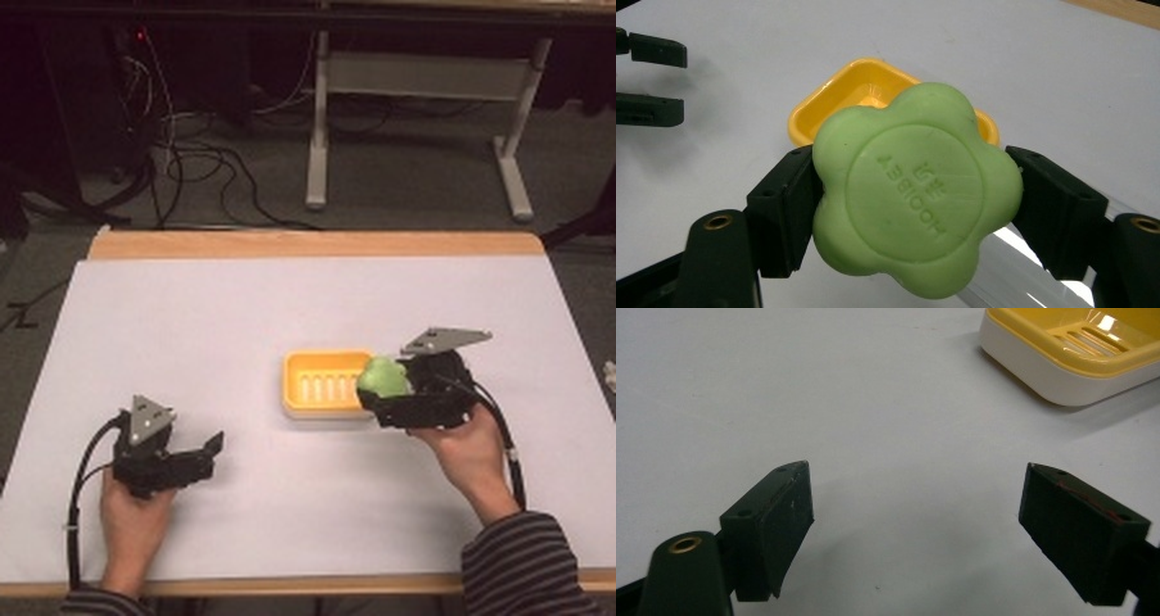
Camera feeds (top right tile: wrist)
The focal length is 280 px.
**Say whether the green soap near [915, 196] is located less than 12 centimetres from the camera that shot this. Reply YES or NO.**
YES

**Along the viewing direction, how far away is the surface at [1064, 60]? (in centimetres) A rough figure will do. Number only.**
25

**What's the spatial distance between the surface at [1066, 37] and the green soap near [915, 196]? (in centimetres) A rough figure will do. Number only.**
29

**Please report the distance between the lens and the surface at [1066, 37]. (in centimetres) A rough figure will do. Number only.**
27

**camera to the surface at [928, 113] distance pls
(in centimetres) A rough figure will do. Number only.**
7

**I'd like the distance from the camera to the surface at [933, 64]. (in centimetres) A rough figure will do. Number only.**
26

